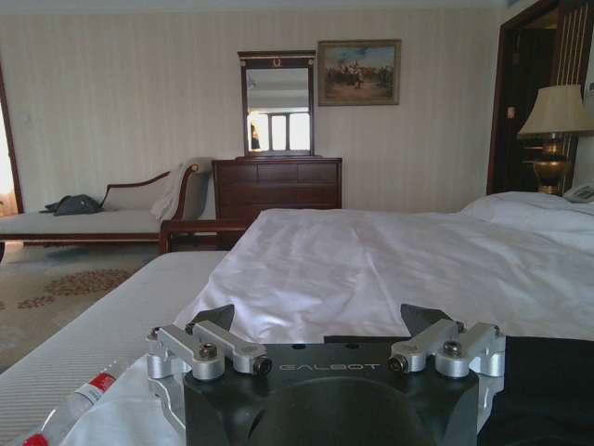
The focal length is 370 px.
Am I right that the spot at pixel (566, 251) is closer to the camera than the spot at pixel (255, 81), or not?
Yes.
Estimate the distance from the camera to the spot at pixel (138, 190). Measure in m.
3.62 m.
Estimate the distance that separates the spot at pixel (491, 54) and the spot at pixel (566, 251). Measure in m.
3.25 m.
Work out how far the spot at pixel (491, 54) is from the camera's viewpoint. Measure in m.
3.52 m.
